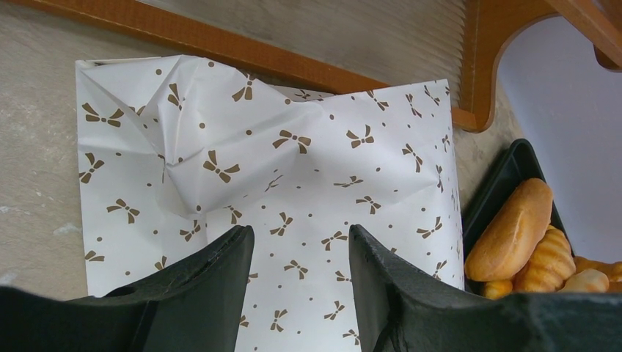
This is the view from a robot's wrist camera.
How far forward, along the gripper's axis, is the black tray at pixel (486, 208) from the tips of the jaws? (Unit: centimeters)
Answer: 17.6
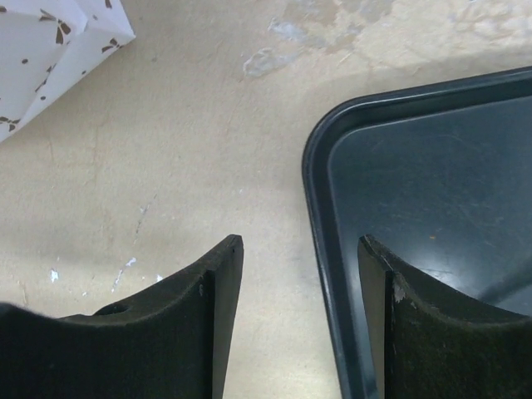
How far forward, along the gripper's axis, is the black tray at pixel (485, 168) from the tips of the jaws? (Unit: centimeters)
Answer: 7.0
